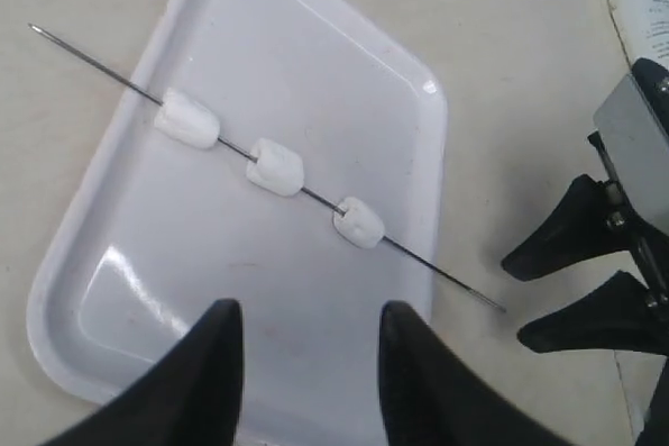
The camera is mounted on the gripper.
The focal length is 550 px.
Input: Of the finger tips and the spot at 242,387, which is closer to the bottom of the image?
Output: the spot at 242,387
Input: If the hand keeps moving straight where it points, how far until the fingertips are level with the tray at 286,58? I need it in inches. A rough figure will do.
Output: 9 inches
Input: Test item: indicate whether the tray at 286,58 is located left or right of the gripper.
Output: left
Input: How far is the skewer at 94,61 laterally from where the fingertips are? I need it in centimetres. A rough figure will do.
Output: left: 9 centimetres
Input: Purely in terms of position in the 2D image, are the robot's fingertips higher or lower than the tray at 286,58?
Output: lower
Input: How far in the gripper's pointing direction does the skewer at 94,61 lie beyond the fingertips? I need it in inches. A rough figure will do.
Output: 6 inches
